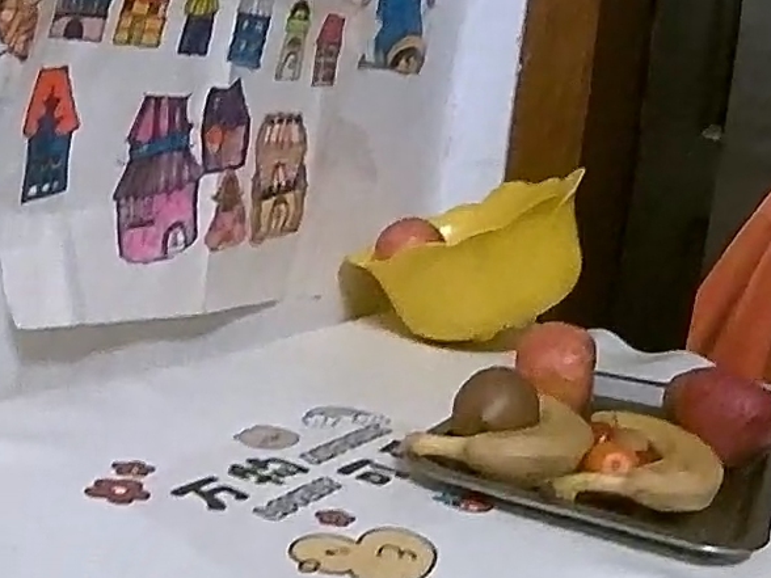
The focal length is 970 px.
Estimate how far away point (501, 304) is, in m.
0.801
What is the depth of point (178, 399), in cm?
60.4
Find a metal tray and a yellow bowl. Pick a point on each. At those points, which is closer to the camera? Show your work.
Metal tray: pixel (728, 531), depth: about 48.7 cm
Yellow bowl: pixel (509, 258), depth: about 77.9 cm
Compare the depths: 48.7 < 77.9
Closer to the camera: metal tray
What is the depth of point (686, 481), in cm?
50.0
